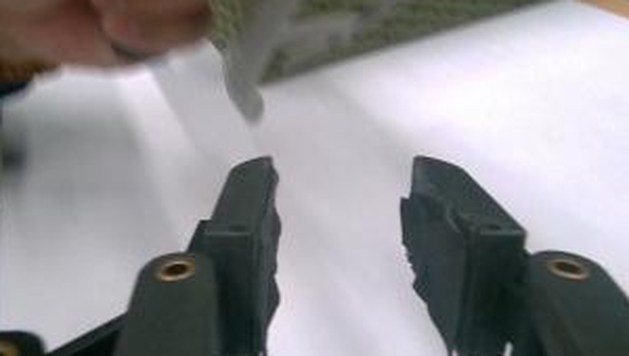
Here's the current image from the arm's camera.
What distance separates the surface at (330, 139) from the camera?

27.6cm.

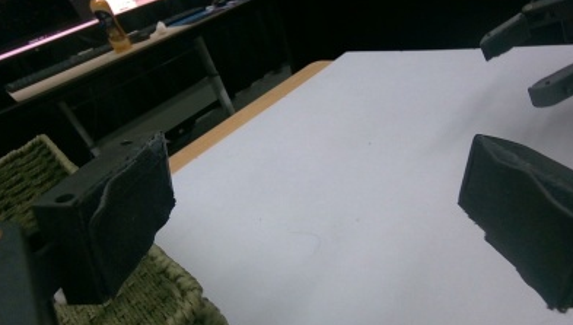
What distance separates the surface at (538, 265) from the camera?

6.6cm.

